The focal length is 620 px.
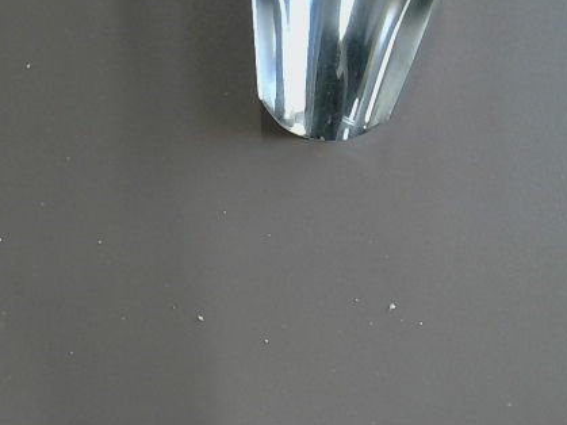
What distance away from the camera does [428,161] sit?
349 millimetres

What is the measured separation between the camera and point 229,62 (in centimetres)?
34.9

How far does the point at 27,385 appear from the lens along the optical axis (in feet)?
1.110

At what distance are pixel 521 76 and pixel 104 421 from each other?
0.299 meters

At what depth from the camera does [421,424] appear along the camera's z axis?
13.53 inches

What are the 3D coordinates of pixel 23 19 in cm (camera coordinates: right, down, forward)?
(-14.5, -10.8, 34.6)

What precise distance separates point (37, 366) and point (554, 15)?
0.345 metres

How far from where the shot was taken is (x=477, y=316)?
0.347 m

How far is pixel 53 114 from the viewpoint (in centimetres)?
34.5

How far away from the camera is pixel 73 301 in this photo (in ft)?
1.119

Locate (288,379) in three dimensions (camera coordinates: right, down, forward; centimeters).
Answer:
(0.3, 9.3, 34.3)

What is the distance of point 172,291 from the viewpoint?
34.3cm

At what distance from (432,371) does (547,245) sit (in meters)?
0.093

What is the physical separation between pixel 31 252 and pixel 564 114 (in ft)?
0.997

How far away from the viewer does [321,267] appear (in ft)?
1.133

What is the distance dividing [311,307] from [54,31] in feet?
0.689

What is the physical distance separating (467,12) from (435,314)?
0.167 metres

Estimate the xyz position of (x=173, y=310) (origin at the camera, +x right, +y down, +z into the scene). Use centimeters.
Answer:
(-6.1, 5.5, 34.2)
